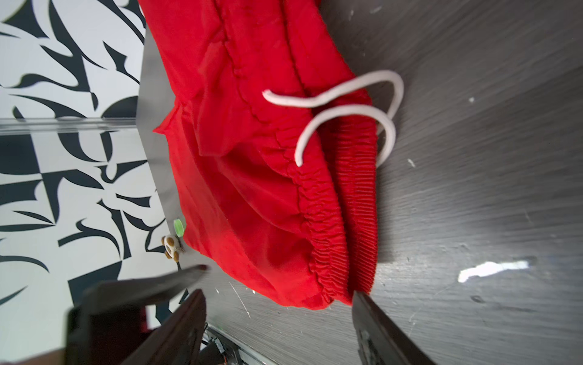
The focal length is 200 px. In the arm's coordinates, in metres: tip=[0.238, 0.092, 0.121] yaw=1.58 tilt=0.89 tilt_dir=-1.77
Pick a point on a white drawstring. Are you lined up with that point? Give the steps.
White drawstring: pixel (315, 126)
Spot straight below the gripper: (370, 233)
Error right in the picture ~ -0.036 m
Error up in the picture ~ 0.070 m
Picture right, in the arm's axes = (cos(yaw), sin(yaw)) = (cos(1.58), sin(1.58)) = (-0.009, 1.000)
Picture up, in the arm's axes = (-sin(yaw), cos(yaw)) = (-1.000, -0.009)
Move = error right * picture right + error up * picture up = -0.036 * (-0.009, 1.000) + 0.070 * (-1.000, -0.009) = (-0.070, -0.037) m
Goal = tip + move = (0.238, 0.092) + (-0.070, -0.037) = (0.168, 0.055) m
Length of the move = sqrt((-0.070)**2 + (-0.037)**2) = 0.079 m
Lined up (within 0.02 m)? 0.079 >= 0.02, so no
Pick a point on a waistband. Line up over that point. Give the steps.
Waistband: pixel (356, 205)
Spot straight below the gripper: (370, 233)
Error right in the picture ~ -0.012 m
Error up in the picture ~ 0.017 m
Picture right, in the arm's axes = (cos(yaw), sin(yaw)) = (cos(1.58), sin(1.58)) = (-0.009, 1.000)
Picture up, in the arm's axes = (-sin(yaw), cos(yaw)) = (-1.000, -0.009)
Move = error right * picture right + error up * picture up = -0.012 * (-0.009, 1.000) + 0.017 * (-1.000, -0.009) = (-0.017, -0.012) m
Goal = tip + move = (0.238, 0.092) + (-0.017, -0.012) = (0.221, 0.080) m
Length of the move = sqrt((-0.017)**2 + (-0.012)**2) = 0.021 m
Lined up already (within 0.02 m)? 0.021 >= 0.02, so no
